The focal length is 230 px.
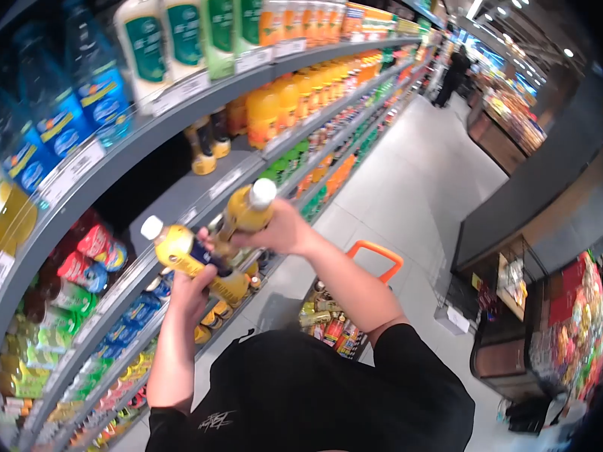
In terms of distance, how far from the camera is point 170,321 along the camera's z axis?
0.324m

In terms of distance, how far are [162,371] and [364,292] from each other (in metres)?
0.403

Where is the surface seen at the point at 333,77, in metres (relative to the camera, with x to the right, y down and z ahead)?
(0.120, -0.516, 0.677)

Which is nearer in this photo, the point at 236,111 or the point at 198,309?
the point at 198,309

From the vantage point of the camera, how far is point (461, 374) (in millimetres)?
1549

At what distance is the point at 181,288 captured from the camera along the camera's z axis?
0.327 meters

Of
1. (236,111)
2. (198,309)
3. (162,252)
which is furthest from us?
(236,111)

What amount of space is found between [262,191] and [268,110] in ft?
1.125

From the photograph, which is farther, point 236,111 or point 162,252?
point 236,111

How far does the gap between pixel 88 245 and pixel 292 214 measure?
34.9cm

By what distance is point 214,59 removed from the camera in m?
0.275

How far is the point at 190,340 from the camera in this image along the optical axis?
1.144 feet

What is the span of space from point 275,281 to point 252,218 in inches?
54.27

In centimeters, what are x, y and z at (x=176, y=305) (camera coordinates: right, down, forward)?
(-20.6, 13.3, 32.7)

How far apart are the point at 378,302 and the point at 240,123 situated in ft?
1.903

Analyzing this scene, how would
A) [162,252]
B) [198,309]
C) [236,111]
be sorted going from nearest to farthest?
[162,252], [198,309], [236,111]

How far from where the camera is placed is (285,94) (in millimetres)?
533

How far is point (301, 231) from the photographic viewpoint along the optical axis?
0.359 m

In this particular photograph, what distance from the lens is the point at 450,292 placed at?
1.813 metres

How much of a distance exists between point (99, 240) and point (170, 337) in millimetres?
209

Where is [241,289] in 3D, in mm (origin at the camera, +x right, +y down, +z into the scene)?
(-108, 114, 397)

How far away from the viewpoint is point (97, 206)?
31.1cm
